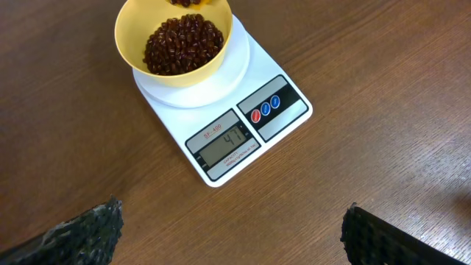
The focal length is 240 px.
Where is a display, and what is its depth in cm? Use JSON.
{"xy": [232, 138], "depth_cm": 27.1}
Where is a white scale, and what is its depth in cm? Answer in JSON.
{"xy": [228, 116], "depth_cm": 27.6}
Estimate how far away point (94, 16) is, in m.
0.353
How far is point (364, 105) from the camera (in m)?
0.298
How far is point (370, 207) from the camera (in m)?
0.264
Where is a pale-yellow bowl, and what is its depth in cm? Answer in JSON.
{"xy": [143, 15], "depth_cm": 26.4}
